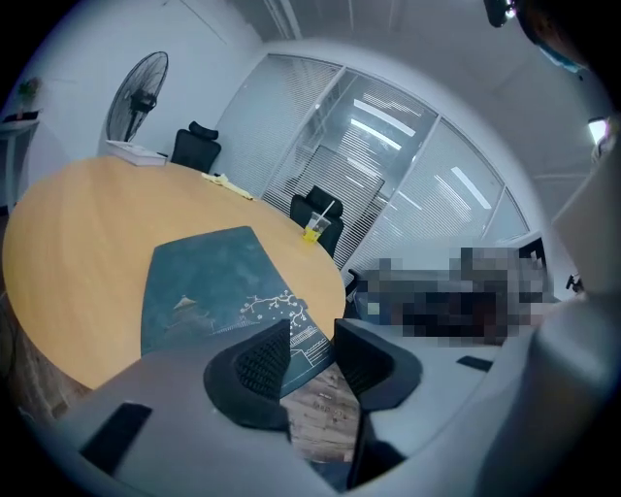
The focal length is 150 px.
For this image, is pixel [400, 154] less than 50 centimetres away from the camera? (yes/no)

no

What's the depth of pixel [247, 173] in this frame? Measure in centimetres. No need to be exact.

134 centimetres

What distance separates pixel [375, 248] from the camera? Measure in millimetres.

1254 millimetres

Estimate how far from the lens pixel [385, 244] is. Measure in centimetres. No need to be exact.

123 centimetres

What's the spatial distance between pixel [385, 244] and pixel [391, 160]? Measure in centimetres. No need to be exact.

76 centimetres

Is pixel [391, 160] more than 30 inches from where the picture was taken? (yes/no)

yes

